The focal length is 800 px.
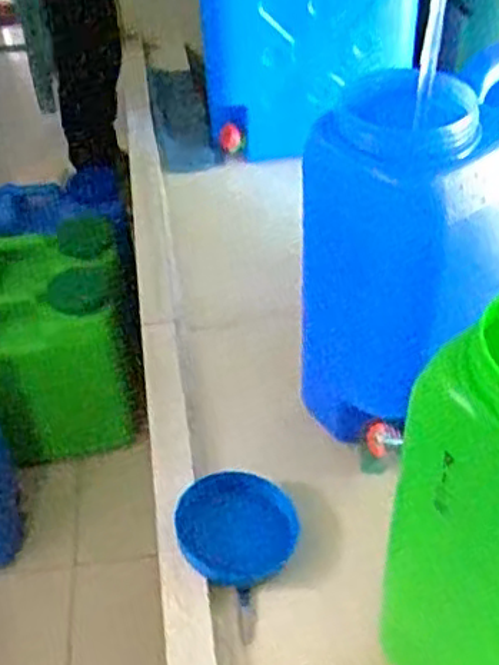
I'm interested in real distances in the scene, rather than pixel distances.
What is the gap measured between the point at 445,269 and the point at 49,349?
3.555 ft

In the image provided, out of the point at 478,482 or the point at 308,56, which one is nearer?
the point at 478,482

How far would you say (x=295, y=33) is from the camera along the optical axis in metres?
1.367

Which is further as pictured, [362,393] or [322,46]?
[322,46]

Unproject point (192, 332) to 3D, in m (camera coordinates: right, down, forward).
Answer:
(-0.078, 0.000, 1.094)

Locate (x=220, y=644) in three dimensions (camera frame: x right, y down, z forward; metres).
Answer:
(-0.028, 0.301, 0.781)

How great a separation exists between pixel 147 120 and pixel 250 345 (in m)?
0.795

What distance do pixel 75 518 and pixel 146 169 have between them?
0.738 metres

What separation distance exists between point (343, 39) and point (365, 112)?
28.33 inches

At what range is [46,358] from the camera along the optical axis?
1.653 metres

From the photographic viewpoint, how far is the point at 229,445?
3.414 feet

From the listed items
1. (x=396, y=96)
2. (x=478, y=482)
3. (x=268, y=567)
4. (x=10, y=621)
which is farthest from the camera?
(x=10, y=621)

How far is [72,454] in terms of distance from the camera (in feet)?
5.767

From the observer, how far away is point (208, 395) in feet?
3.503

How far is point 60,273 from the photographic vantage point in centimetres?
165.6

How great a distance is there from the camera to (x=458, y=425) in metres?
0.495

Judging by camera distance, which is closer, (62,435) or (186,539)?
(186,539)

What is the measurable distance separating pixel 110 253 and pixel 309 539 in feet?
2.984

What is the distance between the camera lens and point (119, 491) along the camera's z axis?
170.8cm

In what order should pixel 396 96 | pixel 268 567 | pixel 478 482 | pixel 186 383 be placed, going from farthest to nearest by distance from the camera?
pixel 186 383 → pixel 268 567 → pixel 396 96 → pixel 478 482

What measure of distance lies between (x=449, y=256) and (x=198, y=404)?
1.465 ft

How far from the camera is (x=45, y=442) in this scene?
1.735 m

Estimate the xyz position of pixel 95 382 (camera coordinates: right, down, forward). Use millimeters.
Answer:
(-329, 107, 1703)
